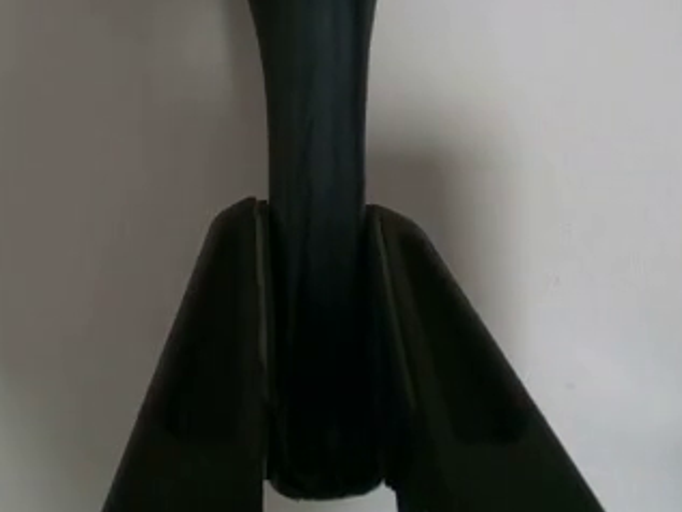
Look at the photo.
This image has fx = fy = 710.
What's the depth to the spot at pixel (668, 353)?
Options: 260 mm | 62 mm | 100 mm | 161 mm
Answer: 161 mm
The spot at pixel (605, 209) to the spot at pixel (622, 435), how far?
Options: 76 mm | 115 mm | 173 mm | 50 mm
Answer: 50 mm
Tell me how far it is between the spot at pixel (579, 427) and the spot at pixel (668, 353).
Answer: 25 mm.
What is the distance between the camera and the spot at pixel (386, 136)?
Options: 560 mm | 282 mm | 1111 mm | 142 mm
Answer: 142 mm
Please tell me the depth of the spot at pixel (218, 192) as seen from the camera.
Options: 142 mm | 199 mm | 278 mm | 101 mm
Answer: 142 mm
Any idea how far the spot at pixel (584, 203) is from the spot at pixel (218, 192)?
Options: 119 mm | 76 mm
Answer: 76 mm
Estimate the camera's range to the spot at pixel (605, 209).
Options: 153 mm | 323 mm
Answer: 153 mm
